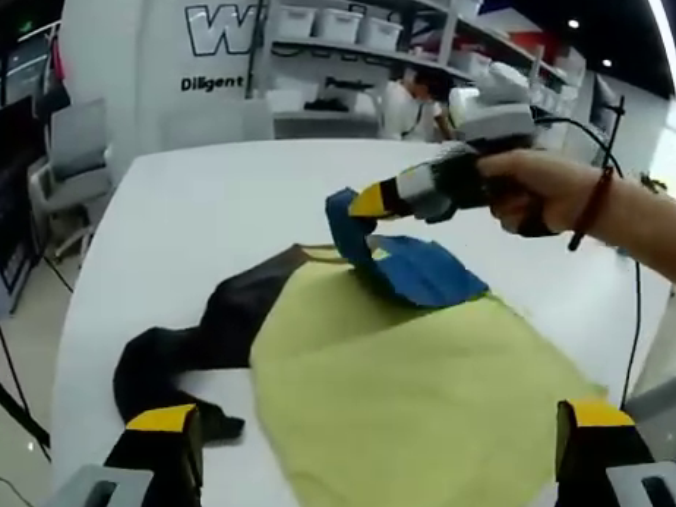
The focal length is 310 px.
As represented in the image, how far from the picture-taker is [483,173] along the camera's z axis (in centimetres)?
21.0

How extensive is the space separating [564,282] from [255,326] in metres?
0.53

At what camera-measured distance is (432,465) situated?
0.680ft

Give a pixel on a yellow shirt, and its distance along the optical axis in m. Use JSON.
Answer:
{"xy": [416, 389], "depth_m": 0.276}

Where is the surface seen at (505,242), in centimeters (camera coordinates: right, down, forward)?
(34.0, -2.6, 56.8)

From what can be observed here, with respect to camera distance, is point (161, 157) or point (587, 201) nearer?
point (587, 201)

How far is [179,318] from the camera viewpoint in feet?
1.07

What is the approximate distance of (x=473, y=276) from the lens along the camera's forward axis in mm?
443

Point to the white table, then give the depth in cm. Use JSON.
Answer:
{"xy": [195, 226], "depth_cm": 50.3}

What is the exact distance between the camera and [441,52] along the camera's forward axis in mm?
2184

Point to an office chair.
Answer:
(72,160)

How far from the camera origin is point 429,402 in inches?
10.34

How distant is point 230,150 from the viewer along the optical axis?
0.92 meters

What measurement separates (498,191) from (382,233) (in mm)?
318

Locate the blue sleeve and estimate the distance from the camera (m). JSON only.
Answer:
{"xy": [416, 270], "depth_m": 0.442}

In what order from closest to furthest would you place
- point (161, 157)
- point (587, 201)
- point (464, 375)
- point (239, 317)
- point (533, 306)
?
point (587, 201)
point (464, 375)
point (239, 317)
point (533, 306)
point (161, 157)

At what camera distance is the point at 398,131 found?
173.0 cm

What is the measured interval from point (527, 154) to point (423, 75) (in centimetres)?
169.2

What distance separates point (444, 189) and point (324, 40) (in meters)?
2.10

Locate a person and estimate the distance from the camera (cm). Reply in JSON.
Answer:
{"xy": [408, 101], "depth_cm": 166.8}

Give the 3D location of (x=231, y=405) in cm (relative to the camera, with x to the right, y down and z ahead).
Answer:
(-10.0, 13.4, 24.7)

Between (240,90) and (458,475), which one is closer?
(458,475)
